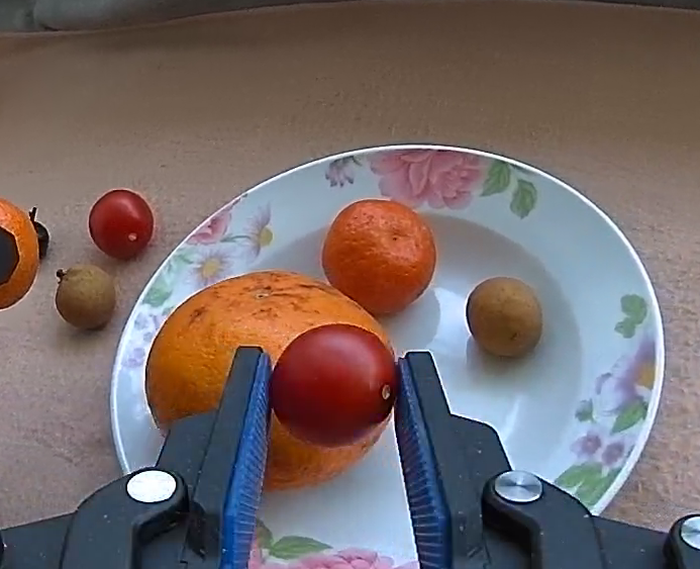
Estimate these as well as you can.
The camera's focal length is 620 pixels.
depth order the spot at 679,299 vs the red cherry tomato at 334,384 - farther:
spot at 679,299
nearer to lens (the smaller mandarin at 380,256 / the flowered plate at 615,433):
flowered plate
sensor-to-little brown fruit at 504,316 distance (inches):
7.9
